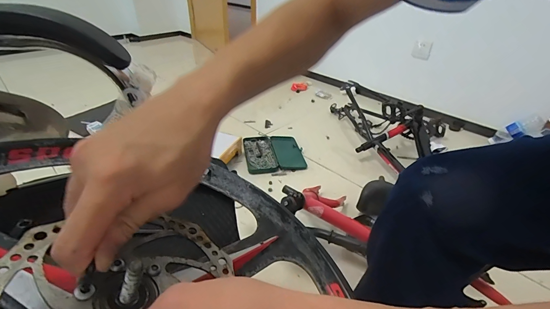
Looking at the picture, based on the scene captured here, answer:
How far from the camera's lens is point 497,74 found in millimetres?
1337

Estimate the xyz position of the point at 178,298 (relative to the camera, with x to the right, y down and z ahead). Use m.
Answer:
(-0.048, 0.072, 0.147)

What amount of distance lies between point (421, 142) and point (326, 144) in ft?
1.327

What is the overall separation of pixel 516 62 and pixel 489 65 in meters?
0.096

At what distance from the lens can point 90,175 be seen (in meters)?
0.166

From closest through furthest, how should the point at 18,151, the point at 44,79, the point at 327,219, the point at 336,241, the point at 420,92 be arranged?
the point at 18,151
the point at 336,241
the point at 327,219
the point at 44,79
the point at 420,92

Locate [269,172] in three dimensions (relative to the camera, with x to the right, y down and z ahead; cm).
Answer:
(-2.1, 7.1, 116.6)

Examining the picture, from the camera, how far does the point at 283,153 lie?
1267 mm

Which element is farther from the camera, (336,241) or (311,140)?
(311,140)

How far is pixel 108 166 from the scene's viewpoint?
0.541 ft

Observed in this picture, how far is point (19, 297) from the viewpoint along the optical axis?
190 millimetres

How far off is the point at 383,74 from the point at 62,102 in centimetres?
165.1

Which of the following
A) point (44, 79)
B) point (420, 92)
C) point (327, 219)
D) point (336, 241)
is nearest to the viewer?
point (336, 241)

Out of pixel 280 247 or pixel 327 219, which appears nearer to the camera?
pixel 280 247

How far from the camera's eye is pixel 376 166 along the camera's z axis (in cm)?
129.2

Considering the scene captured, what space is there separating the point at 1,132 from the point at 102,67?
0.122 meters

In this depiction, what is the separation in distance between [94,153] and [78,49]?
0.232 metres

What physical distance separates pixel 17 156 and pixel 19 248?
139 millimetres

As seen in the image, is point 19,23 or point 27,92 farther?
point 27,92

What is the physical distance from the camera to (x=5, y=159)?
10.61 inches

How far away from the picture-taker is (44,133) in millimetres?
344

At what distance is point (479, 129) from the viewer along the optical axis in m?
1.432

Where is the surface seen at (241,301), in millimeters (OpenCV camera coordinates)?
(-17, 72, 144)
